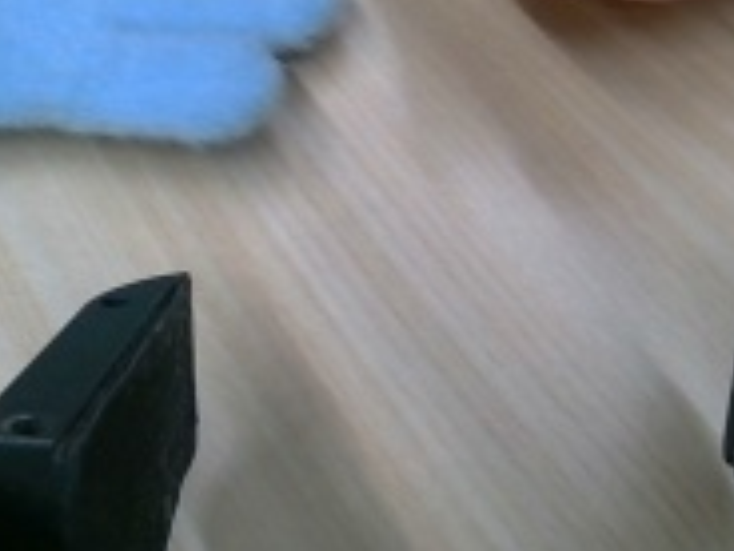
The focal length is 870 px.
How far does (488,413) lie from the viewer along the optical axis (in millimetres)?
117

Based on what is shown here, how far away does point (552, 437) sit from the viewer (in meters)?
0.115

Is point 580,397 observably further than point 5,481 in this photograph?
Yes

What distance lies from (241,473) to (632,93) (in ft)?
0.270

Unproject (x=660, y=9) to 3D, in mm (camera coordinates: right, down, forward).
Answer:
(48, -44, 142)

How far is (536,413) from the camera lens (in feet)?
0.382

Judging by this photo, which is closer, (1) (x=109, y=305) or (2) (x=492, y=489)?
(1) (x=109, y=305)

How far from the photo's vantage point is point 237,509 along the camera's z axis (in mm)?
113

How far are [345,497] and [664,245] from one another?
0.190 ft

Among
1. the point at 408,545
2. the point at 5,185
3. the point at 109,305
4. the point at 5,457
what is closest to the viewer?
the point at 5,457

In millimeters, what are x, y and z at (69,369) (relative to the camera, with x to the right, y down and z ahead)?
(-24, 8, 72)

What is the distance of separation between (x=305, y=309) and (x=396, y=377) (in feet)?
0.053

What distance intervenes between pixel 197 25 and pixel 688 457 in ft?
0.303

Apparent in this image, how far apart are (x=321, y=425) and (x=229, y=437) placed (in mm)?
12

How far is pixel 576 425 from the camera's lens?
0.379ft

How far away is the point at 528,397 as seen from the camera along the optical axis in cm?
11.7

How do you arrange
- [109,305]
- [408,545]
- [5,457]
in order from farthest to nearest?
[408,545]
[109,305]
[5,457]

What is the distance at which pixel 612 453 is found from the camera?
0.374ft

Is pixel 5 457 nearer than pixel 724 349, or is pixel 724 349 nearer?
pixel 5 457

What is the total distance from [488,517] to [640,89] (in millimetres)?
71

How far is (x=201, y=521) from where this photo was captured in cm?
11.2

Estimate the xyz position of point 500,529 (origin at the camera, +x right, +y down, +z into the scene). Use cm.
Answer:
(1.7, 3.2, 11.1)

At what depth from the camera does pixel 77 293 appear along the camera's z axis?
125 mm
